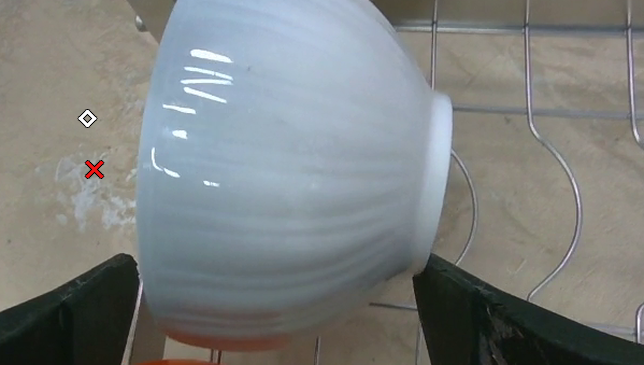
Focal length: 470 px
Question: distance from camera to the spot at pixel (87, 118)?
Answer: Depth: 25.9 centimetres.

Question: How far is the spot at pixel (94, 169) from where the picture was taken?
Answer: About 25.1 centimetres from the camera.

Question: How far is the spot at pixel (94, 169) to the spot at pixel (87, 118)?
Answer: It comes to 3.1 centimetres.

